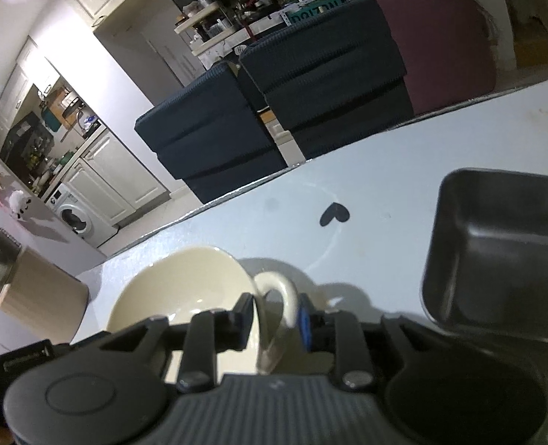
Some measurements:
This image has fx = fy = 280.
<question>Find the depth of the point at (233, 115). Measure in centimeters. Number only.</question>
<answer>67.0</answer>
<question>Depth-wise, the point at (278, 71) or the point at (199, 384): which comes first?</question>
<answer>point at (199, 384)</answer>
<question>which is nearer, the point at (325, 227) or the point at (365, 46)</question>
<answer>point at (325, 227)</answer>
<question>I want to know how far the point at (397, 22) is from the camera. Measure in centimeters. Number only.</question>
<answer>102.8</answer>
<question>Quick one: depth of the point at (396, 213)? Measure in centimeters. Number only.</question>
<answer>22.9</answer>
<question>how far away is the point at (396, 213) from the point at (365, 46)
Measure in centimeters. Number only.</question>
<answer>58.7</answer>
